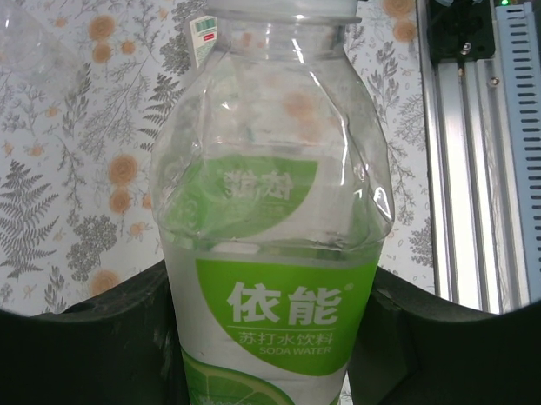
Answer this for the image: the aluminium rail at (470, 166) closer to the camera than the labelled bottle at (270, 210)? Format: JSON
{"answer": false}

Please determine how far apart the labelled bottle at (270, 210) and the aluminium rail at (470, 166) are. (Unit: centimeters) A rough figure will do. Format: JSON
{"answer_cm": 39}

How far off is pixel (471, 214) from whoever took this picture? (Unit: centimeters) A rough figure will do. Format: JSON
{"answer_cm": 38}

Depth to pixel (417, 117), please. (Unit: centimeters) A rough figure will do. Format: JSON
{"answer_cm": 40}

Depth of pixel (75, 136) from the viewer? (Unit: centimeters) A rough figure will do. Format: JSON
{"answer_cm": 45}

From where the camera stands, is pixel (197, 392) or pixel (133, 211) closer? Format: JSON
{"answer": "pixel (197, 392)"}

What distance separates pixel (382, 355) from the camera? (Unit: centimeters) A rough figure will do. Format: JSON
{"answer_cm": 8}

